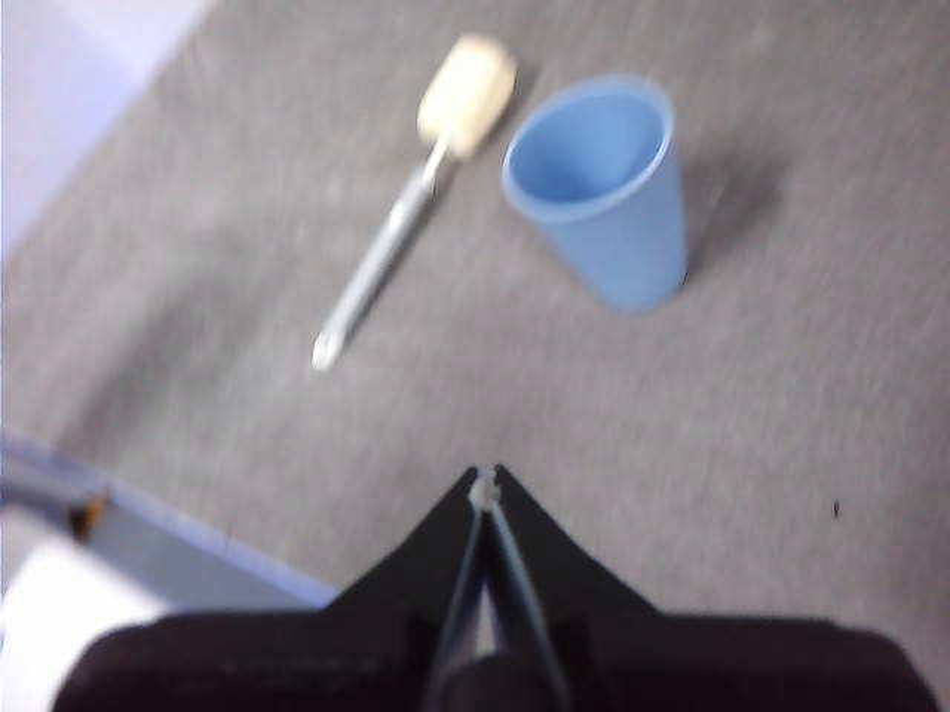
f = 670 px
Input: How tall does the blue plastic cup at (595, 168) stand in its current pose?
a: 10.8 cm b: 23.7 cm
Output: a
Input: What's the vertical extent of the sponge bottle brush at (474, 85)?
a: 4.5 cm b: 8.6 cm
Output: a
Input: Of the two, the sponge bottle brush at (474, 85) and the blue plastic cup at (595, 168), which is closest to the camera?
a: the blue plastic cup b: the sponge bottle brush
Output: a
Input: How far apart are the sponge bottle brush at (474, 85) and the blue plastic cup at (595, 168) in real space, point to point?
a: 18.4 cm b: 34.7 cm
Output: a
